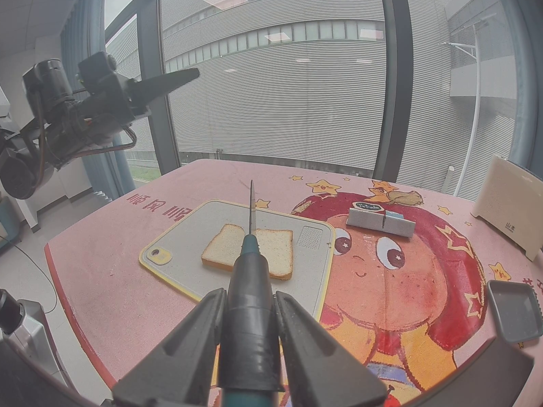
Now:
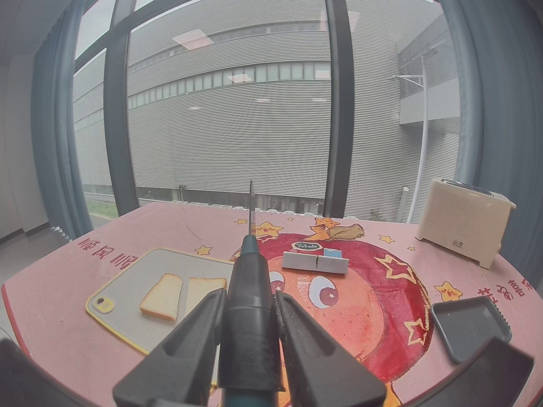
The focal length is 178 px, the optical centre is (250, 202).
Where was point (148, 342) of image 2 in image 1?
hidden
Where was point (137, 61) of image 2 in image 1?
[171, 25]
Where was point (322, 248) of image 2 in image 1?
[384, 210]
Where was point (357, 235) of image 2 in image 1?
[416, 202]
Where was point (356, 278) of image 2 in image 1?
[419, 244]
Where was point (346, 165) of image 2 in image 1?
[400, 131]
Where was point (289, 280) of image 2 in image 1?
[355, 238]
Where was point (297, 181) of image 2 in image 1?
[346, 145]
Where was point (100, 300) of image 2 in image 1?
[155, 252]
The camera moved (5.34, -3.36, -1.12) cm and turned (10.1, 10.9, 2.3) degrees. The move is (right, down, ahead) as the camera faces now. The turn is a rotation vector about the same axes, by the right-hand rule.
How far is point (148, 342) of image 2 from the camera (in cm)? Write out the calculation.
Same point in image 1: hidden, so can't triangulate
Estimated depth ≈ 16.1 cm
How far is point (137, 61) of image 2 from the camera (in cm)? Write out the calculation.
Same point in image 1: (171, 25)
Lens distortion: too large to triangulate
Estimated depth ≈ 93.4 cm
